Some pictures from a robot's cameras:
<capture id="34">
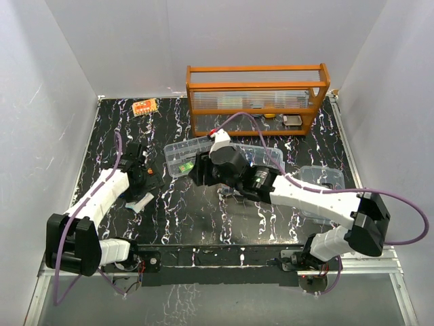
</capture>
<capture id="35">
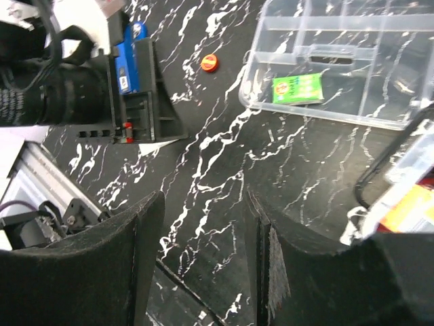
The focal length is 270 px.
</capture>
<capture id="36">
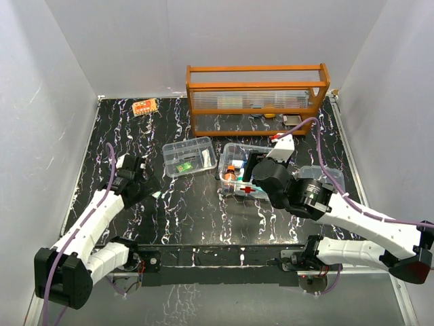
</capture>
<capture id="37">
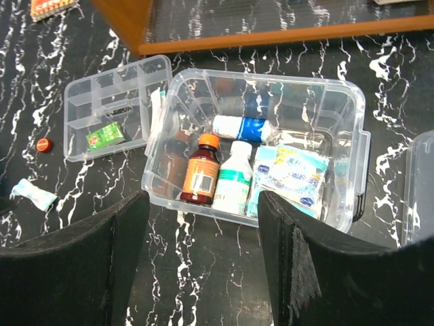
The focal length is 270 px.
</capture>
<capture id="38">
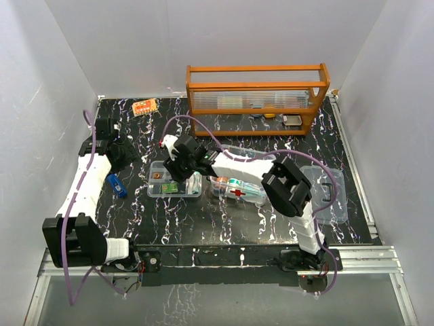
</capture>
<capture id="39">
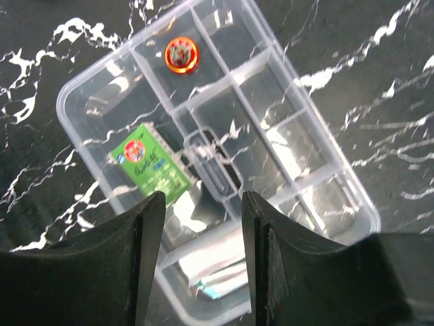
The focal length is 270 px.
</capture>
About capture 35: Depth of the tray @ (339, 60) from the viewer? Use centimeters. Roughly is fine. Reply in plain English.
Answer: It's roughly 33 cm from the lens.
